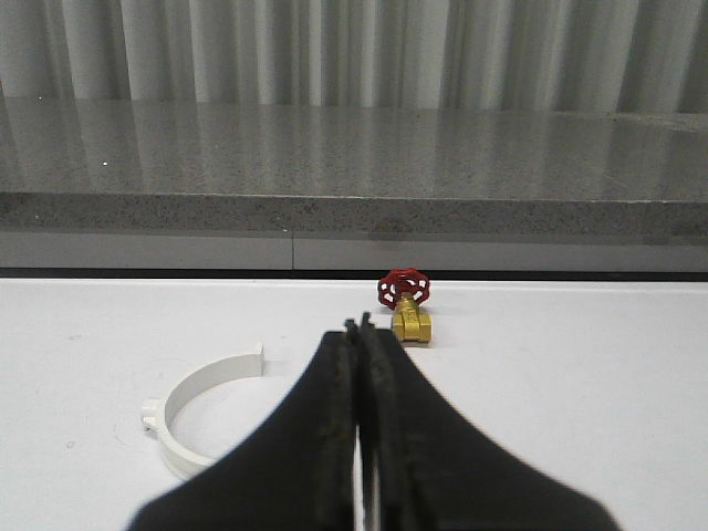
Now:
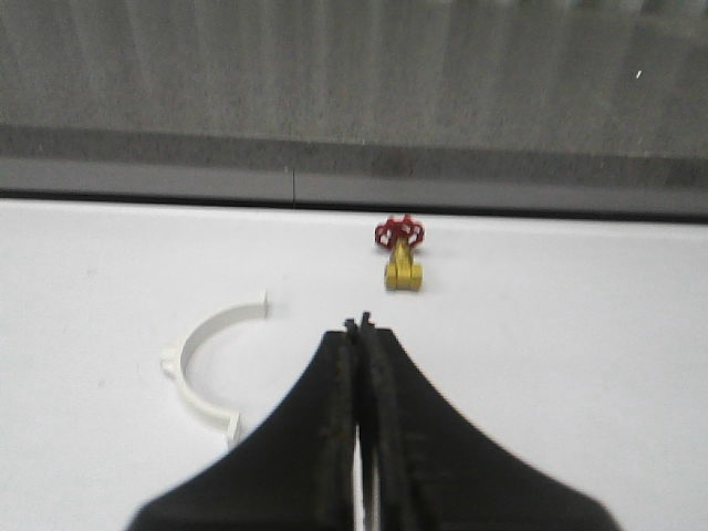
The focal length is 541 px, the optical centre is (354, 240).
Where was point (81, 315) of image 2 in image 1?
[57, 377]
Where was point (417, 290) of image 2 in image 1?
[427, 343]
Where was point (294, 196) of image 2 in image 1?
[293, 264]
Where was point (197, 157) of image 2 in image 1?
[194, 223]
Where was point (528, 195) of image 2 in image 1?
[533, 253]
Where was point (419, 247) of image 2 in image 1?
[426, 305]
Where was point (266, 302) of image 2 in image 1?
[262, 357]
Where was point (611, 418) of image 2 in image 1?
[662, 462]
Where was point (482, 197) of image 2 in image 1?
[487, 258]
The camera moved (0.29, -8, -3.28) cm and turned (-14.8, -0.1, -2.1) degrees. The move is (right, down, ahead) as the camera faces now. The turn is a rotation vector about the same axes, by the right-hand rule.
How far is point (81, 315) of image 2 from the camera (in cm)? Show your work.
Match in image 1: (57, 377)
Lens distortion: small
Corrected for the turn = (57, 377) rotated by (14.8, 0.1, 2.1) degrees = (64, 224)
Parallax in y = 224 - 315 = -91 px
Pixels from centre = 224 - 240 = -16 px
Depth = (focal length * move down - pixels from centre * move ahead) / parallax = (541 * (-8) - (-16) * (-3.28)) / (-91) = (-4328 - 52.48) / (-91) = -4380.48 / (-91) = 48.1 cm
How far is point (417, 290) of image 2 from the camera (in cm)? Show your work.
Match in image 1: (427, 343)
Lens distortion: small
Corrected for the turn = (427, 343) rotated by (14.8, 0.1, 2.1) degrees = (426, 205)
Parallax in y = 205 - 290 = -85 px
Pixels from centre = 205 - 240 = -35 px
Depth = (focal length * move down - pixels from centre * move ahead) / parallax = (541 * (-8) - (-35) * (-3.28)) / (-85) = (-4328 - 114.8) / (-85) = -4442.8 / (-85) = 52.3 cm
